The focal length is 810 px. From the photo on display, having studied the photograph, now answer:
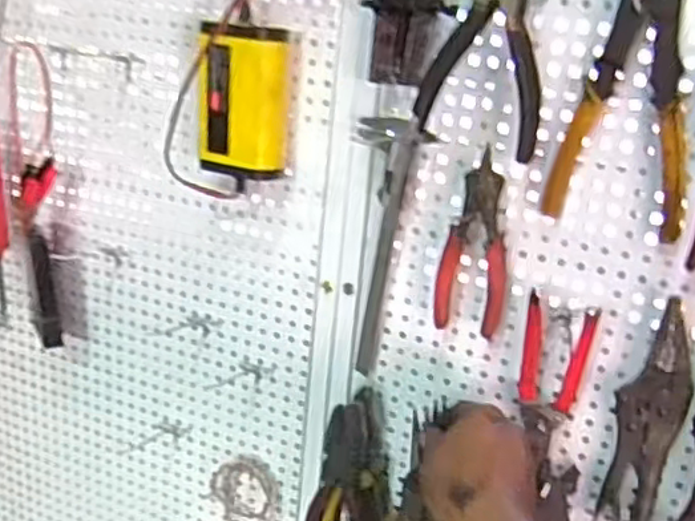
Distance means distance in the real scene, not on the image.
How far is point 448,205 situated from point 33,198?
41.5 cm

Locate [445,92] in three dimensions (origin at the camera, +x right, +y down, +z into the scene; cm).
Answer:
(7.8, -13.2, 64.8)

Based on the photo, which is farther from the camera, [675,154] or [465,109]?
[465,109]

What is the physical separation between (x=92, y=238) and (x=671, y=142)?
1.917 feet

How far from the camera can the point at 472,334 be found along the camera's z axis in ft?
2.28

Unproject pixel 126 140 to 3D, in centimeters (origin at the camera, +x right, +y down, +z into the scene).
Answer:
(-21.7, -11.7, 82.3)

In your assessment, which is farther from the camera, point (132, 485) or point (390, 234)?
point (132, 485)

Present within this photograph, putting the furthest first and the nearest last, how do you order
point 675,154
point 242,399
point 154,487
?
point 154,487 > point 242,399 > point 675,154

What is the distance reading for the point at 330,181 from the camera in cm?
73.3

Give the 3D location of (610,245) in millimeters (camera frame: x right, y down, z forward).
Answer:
(205, -12, 622)

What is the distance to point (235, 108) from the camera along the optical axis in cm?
69.1

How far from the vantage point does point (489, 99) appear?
63.0 centimetres

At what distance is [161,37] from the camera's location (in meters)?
0.78

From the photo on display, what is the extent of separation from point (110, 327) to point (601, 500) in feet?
1.78

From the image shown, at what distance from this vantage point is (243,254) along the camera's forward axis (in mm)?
789

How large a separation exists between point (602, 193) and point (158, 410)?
531 millimetres

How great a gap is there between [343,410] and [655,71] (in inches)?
14.25

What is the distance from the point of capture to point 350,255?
0.74 metres

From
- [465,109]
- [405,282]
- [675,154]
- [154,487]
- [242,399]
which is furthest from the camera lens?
[154,487]

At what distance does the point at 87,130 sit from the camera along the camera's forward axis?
0.84 m

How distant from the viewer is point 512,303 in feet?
2.20

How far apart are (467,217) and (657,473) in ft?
0.83
